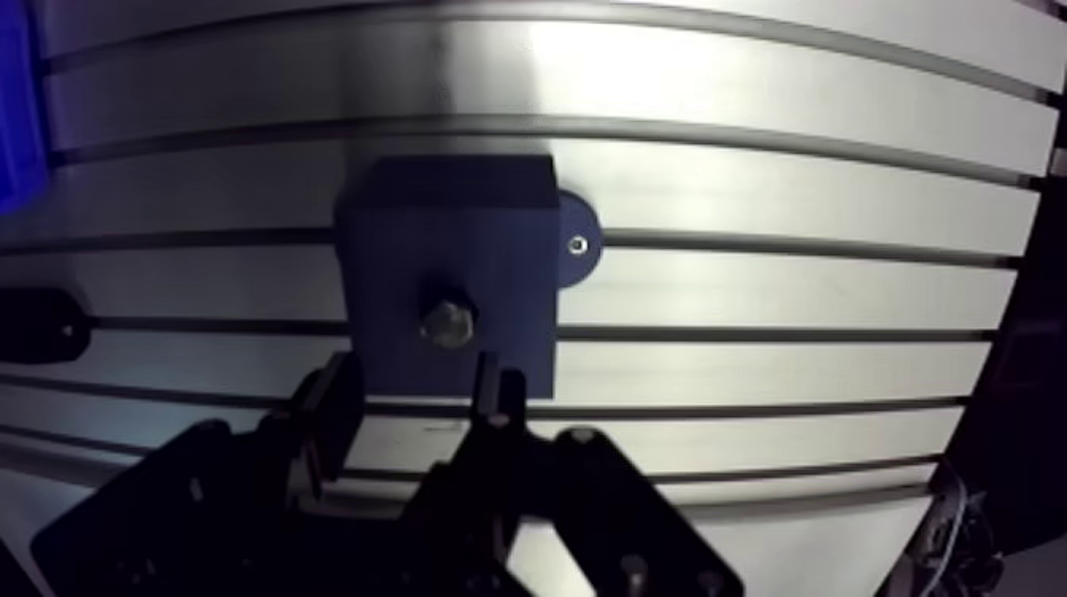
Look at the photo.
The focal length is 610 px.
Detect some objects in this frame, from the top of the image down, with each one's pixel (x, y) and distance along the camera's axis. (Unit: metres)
- dark blue block: [415, 232], 0.195 m
- metal hex bolt: [450, 324], 0.201 m
- black plastic part: [37, 326], 0.277 m

